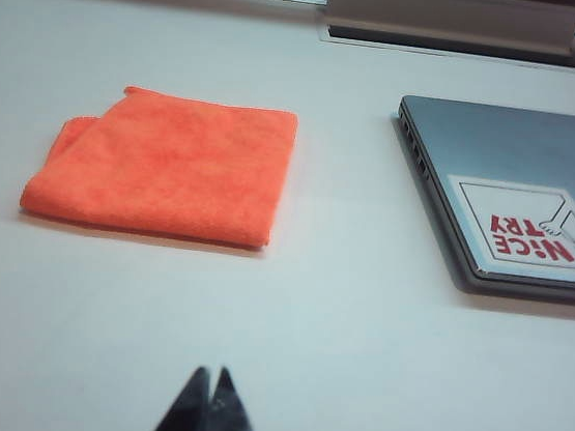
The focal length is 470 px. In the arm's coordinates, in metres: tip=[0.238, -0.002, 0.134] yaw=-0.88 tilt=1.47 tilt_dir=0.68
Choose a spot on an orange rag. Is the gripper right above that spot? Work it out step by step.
Orange rag: pixel (170, 165)
Spot straight below the gripper: below the image
Offset right in the image: about -0.047 m
Offset up in the image: about 0.227 m
Image right, in the arm's axes = (cos(yaw), sin(yaw)) = (cos(-0.88), sin(-0.88)) = (0.637, -0.771)
Image up, in the arm's axes = (-sin(yaw), cos(yaw)) = (0.771, 0.637)
Move = offset right * image right + offset up * image up = -0.047 * (0.637, -0.771) + 0.227 * (0.771, 0.637) = (0.145, 0.181) m
Goal = tip + move = (0.238, -0.002) + (0.145, 0.181) = (0.383, 0.179) m
Distance to move = sqrt(0.145^2 + 0.181^2) = 0.232 m
Lined up (within 0.02 m)? 0.232 >= 0.02, so no
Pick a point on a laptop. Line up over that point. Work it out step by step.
Laptop: pixel (499, 168)
Spot straight below the gripper: below the image
Offset right in the image: about 0.201 m
Offset up in the image: about 0.258 m
Image right, in the arm's axes = (cos(yaw), sin(yaw)) = (cos(-0.88), sin(-0.88)) = (0.637, -0.771)
Image up, in the arm's axes = (-sin(yaw), cos(yaw)) = (0.771, 0.637)
Move = offset right * image right + offset up * image up = 0.201 * (0.637, -0.771) + 0.258 * (0.771, 0.637) = (0.327, 0.009) m
Goal = tip + move = (0.238, -0.002) + (0.327, 0.009) = (0.565, 0.007) m
Distance to move = sqrt(0.327^2 + 0.009^2) = 0.327 m
Lined up before the move (within 0.02 m)? 0.327 >= 0.02, so no
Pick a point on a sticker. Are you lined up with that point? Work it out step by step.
Sticker: pixel (522, 223)
Spot straight below the gripper: below the image
Offset right in the image: about 0.192 m
Offset up in the image: about 0.194 m
Image right, in the arm's axes = (cos(yaw), sin(yaw)) = (cos(-0.88), sin(-0.88)) = (0.637, -0.771)
Image up, in the arm's axes = (-sin(yaw), cos(yaw)) = (0.771, 0.637)
Move = offset right * image right + offset up * image up = 0.192 * (0.637, -0.771) + 0.194 * (0.771, 0.637) = (0.272, -0.024) m
Goal = tip + move = (0.238, -0.002) + (0.272, -0.024) = (0.510, -0.026) m
Distance to move = sqrt(0.272^2 + (-0.024)^2) = 0.273 m
Lined up (within 0.02 m)? 0.273 >= 0.02, so no
